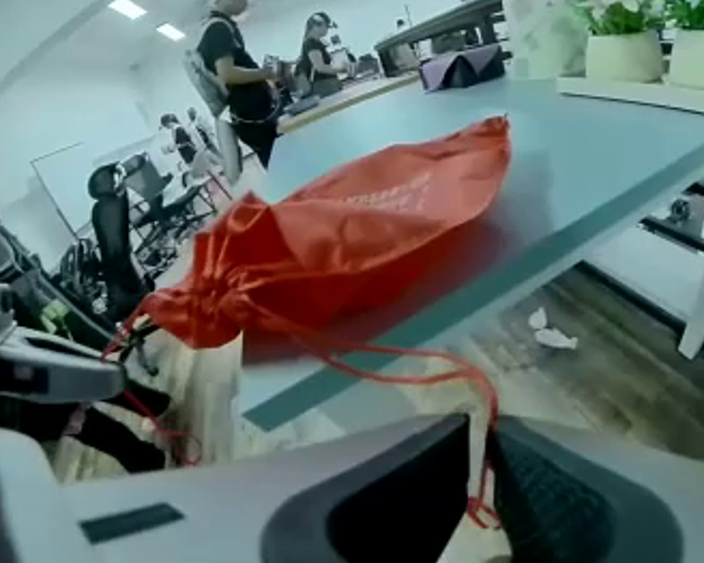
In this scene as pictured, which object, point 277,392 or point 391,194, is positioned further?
point 391,194

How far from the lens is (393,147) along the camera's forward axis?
0.314 metres

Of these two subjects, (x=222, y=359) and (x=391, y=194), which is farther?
(x=222, y=359)

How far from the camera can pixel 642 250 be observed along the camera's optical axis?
2.676ft

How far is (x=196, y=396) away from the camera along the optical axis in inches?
62.05

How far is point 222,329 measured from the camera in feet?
0.632

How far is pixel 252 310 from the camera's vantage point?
0.172 m

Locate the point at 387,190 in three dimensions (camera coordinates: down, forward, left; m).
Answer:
(-0.084, 0.294, -0.030)

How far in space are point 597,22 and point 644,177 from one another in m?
0.315

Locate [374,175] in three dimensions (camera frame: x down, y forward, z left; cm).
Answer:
(-10.3, 31.3, -1.8)

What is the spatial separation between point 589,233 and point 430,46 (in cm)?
300.1

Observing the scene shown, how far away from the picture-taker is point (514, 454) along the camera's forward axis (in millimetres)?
80

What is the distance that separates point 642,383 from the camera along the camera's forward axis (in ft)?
1.976

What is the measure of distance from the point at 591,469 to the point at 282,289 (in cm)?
14.4

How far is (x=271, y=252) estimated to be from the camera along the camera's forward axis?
16.7cm

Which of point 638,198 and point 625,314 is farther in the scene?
point 625,314

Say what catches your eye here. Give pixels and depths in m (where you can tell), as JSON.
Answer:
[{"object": "bag", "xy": [348, 237], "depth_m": 0.146}, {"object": "cord", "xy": [413, 359]}]

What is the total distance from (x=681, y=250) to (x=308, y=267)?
125.6cm
